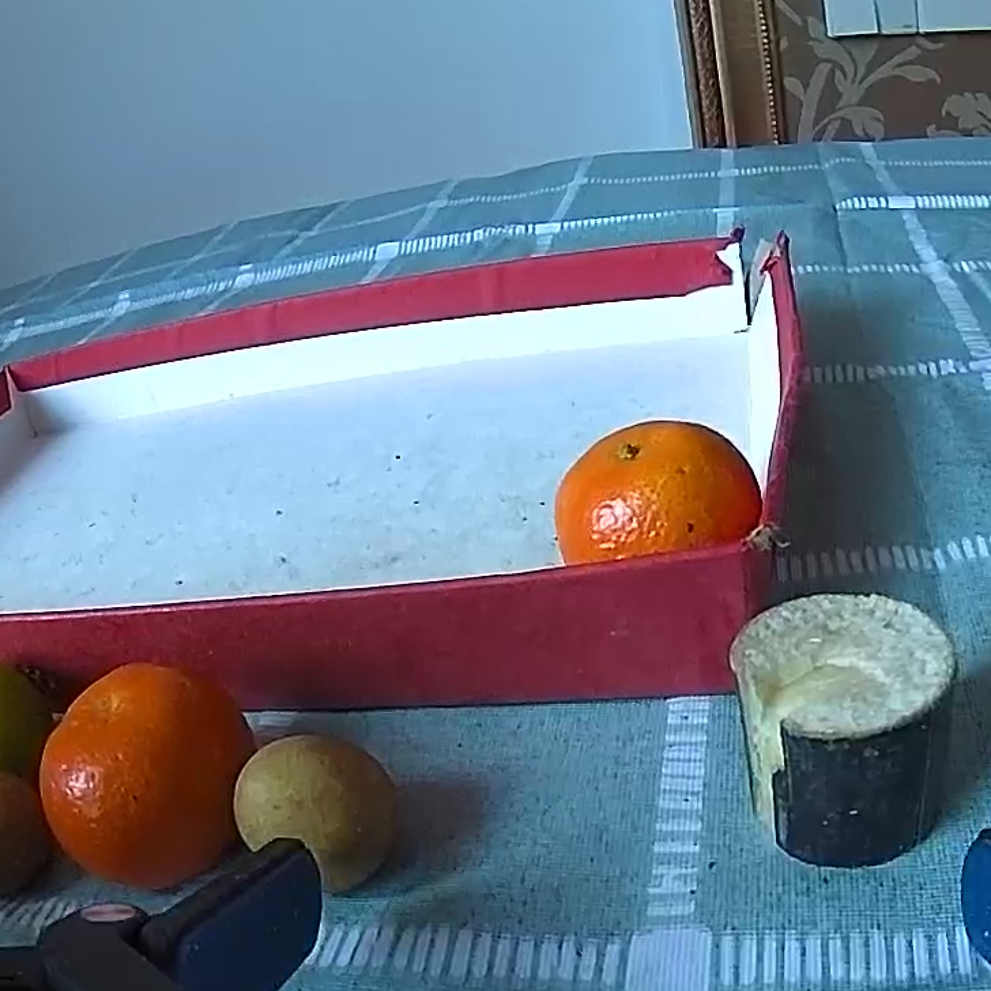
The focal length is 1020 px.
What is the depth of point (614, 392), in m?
0.311
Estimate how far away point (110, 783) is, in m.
0.158
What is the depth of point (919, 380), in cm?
29.8
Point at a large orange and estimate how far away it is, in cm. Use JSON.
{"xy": [143, 757], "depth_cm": 16.0}
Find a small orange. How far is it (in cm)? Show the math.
Pixel: (650, 488)
Opposite edges: (556, 500), (753, 474)
Apparent span = √((753 − 556)² + (500 − 474)²) = 199 px
Real span ≈ 4.0 cm
Depth = focal length × real span ÷ apparent span = 1020 × 4.0 ÷ 199 = 20.5 cm
